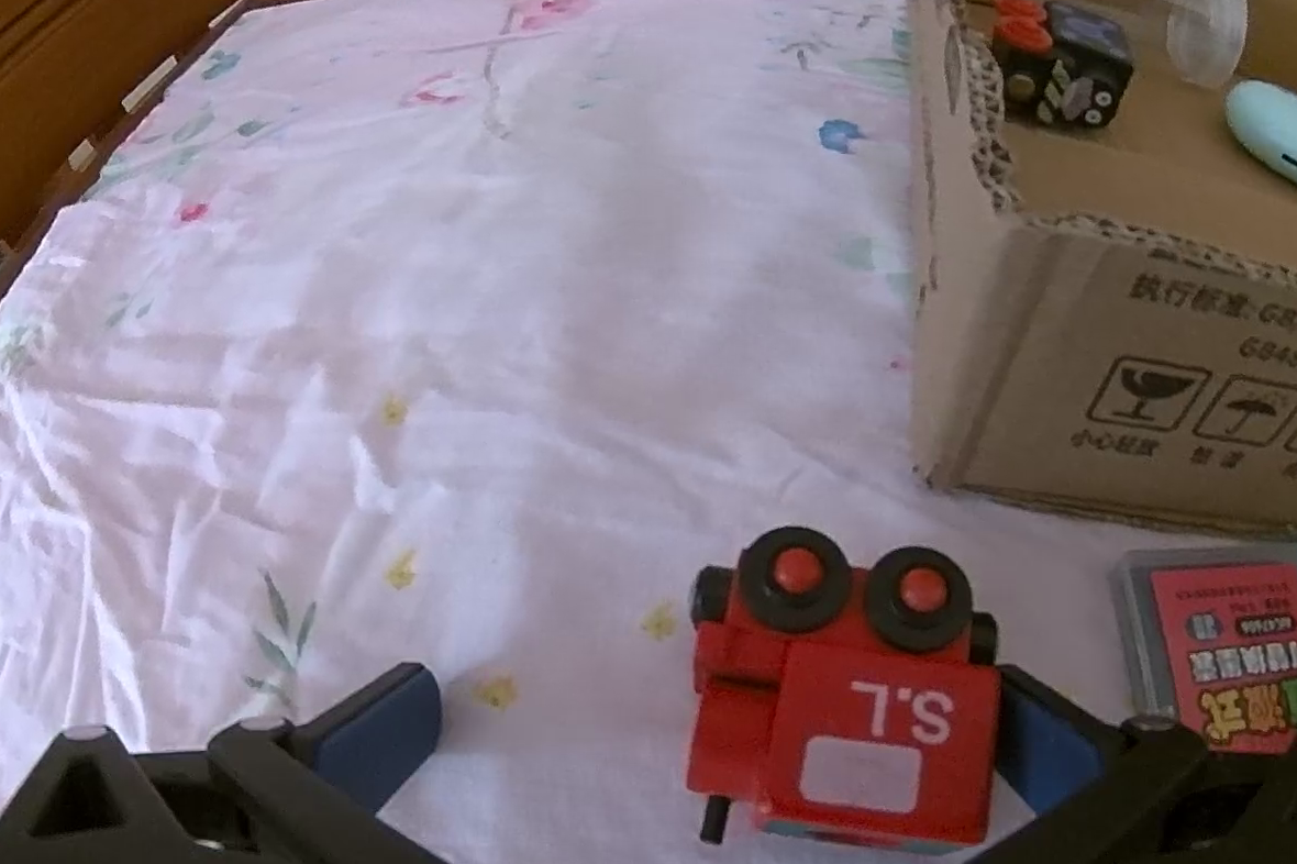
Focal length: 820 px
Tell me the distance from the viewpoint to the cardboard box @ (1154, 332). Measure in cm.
12.1 centimeters
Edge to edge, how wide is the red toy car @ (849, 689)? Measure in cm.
4.8 centimeters
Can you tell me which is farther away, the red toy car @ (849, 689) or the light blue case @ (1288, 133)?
The light blue case
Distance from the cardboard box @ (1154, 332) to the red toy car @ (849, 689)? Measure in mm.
77 millimeters
